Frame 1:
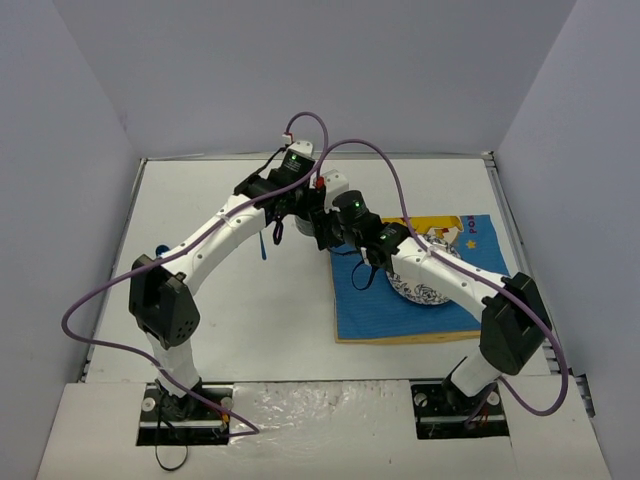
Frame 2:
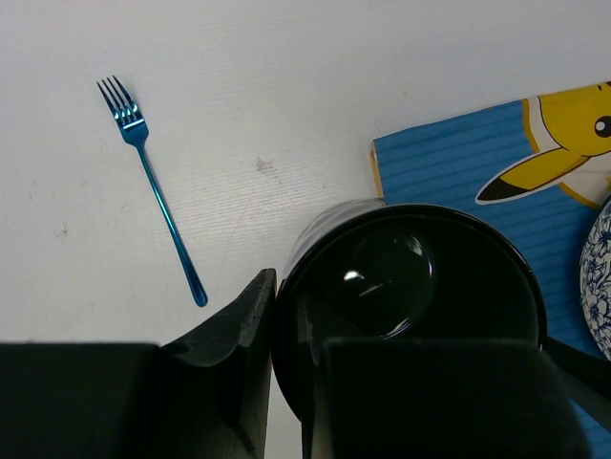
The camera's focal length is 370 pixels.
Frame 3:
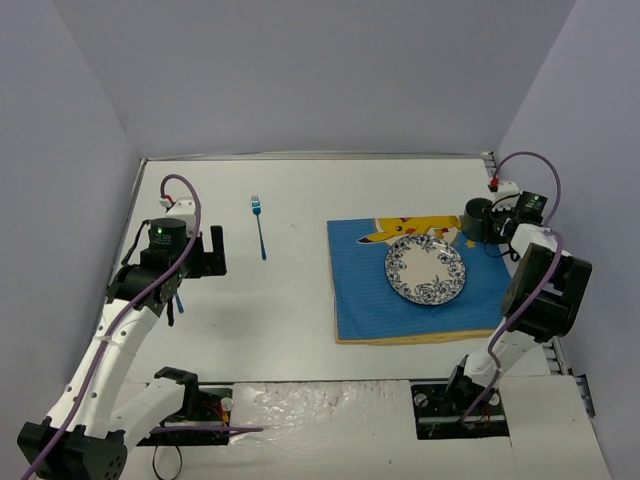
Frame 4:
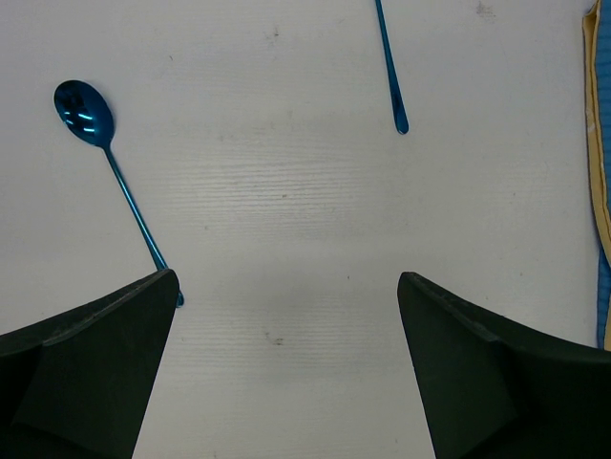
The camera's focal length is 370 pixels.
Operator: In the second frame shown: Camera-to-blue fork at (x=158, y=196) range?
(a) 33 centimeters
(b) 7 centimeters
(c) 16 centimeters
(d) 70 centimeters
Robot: (a) 33 centimeters
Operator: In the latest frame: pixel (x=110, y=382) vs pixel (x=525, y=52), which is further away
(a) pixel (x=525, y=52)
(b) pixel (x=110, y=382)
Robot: (a) pixel (x=525, y=52)
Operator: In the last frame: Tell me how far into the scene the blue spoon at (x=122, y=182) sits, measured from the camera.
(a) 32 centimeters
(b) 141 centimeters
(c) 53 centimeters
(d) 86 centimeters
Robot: (a) 32 centimeters
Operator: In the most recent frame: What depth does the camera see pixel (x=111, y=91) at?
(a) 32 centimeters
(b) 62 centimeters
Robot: (a) 32 centimeters
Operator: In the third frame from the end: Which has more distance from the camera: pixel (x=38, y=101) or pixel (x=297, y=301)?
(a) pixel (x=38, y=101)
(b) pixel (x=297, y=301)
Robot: (a) pixel (x=38, y=101)
